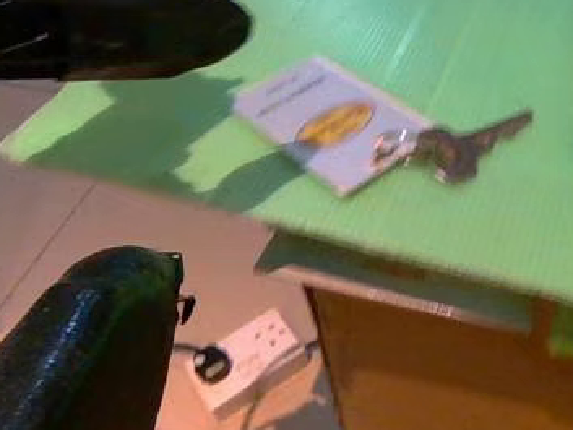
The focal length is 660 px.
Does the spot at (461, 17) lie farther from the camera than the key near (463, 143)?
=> yep
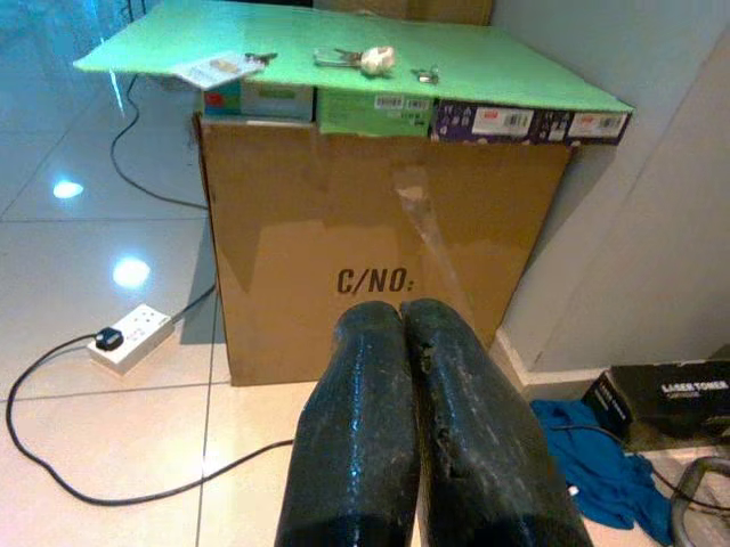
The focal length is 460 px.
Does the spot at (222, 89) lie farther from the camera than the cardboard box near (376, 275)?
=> nope
